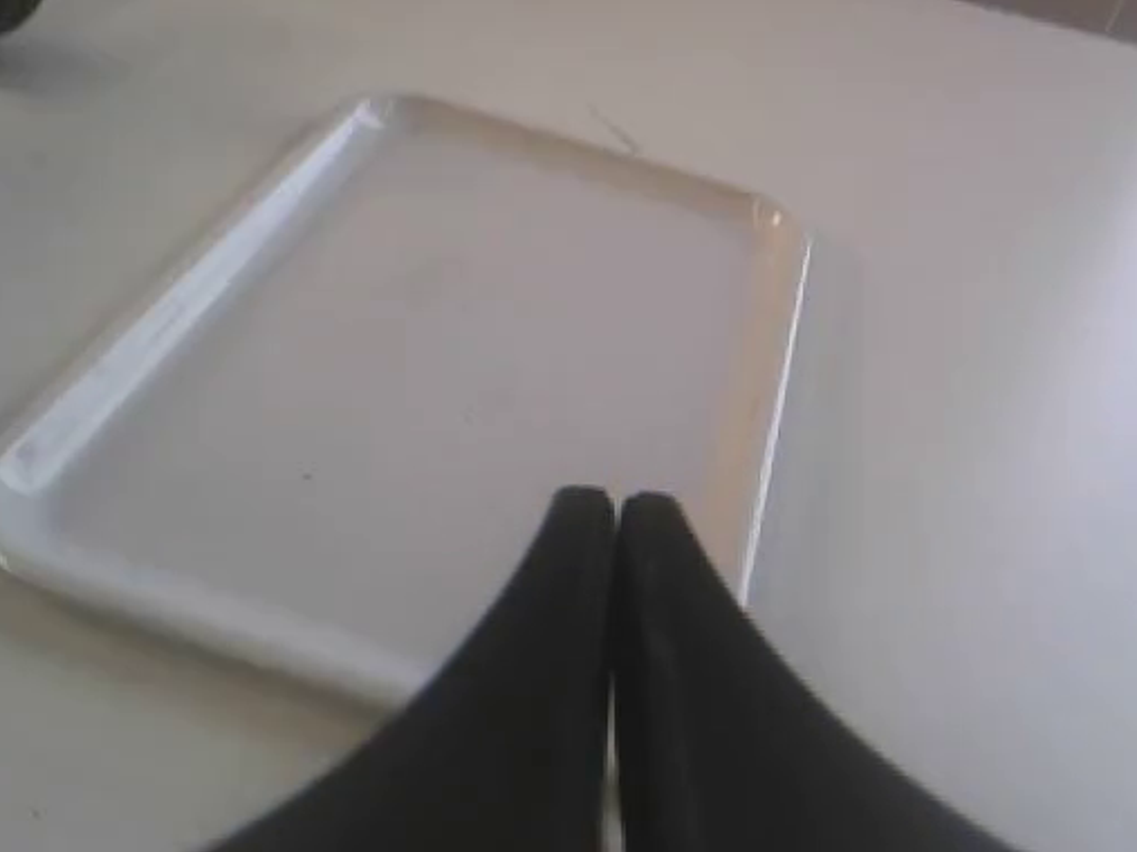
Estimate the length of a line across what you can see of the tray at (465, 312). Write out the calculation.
Actual size ~ 21.0 cm
Opposite edges: (121, 319), (761, 505)
Size in the image = sqrt((761 - 121)**2 + (505 - 319)**2) = 666 px
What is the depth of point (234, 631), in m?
0.28
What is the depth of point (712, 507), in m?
0.34
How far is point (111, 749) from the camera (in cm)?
25.5
